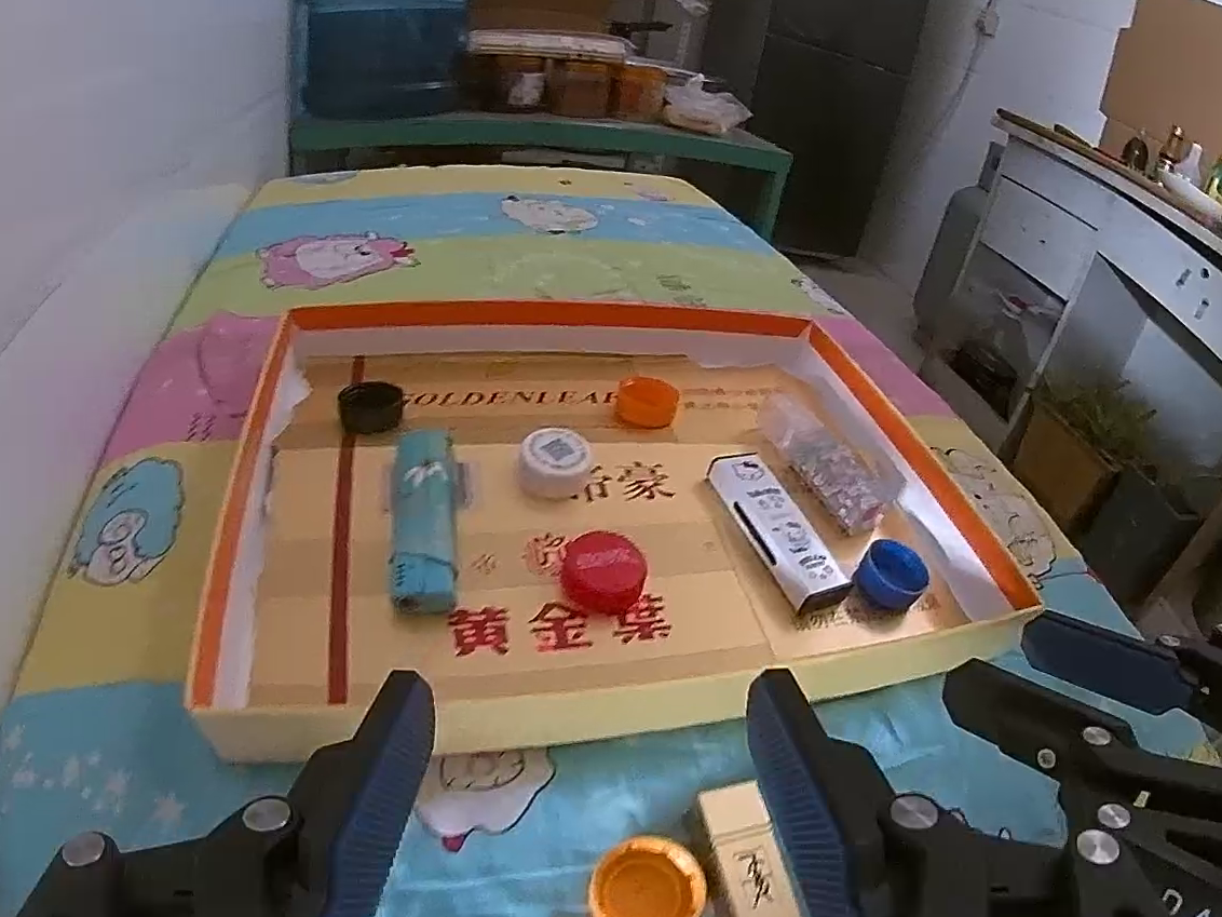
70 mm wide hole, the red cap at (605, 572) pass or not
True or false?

True.

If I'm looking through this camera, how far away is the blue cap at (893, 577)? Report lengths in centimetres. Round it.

26 cm.

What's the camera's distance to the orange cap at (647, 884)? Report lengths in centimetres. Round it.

16 cm.

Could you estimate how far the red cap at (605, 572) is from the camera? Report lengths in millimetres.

229 mm.

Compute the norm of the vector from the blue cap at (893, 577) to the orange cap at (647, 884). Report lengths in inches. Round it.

7 in.

